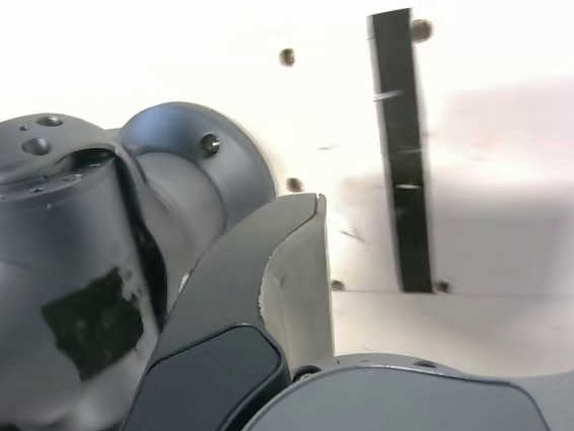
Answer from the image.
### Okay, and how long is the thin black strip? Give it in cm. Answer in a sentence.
The actual length of the thin black strip is close to 14.8 centimeters.

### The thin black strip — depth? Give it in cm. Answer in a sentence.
The scene depth at the thin black strip is 18.4 centimeters.

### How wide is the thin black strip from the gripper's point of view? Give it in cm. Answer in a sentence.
The real width of the thin black strip is roughly 1.8 centimeters.

